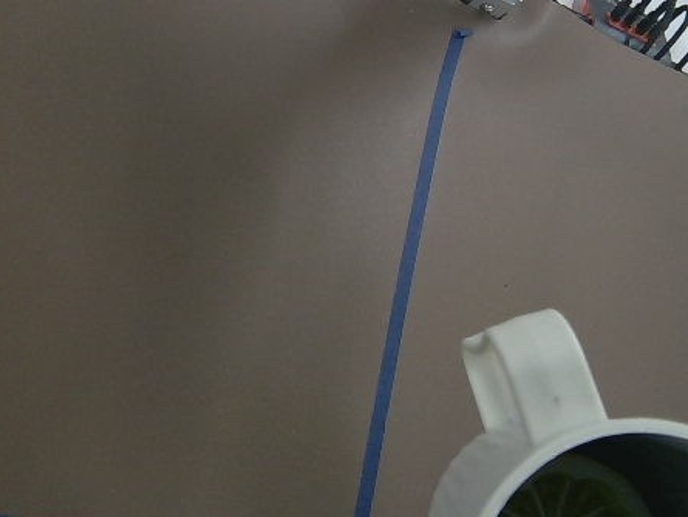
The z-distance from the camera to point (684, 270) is 53.3 cm.
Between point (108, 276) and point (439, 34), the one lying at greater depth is point (439, 34).
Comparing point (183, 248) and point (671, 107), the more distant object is point (671, 107).
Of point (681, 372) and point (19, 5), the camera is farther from point (681, 372).
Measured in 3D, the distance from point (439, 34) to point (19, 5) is 25.4 cm.
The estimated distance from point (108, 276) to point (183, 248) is 4.1 cm.
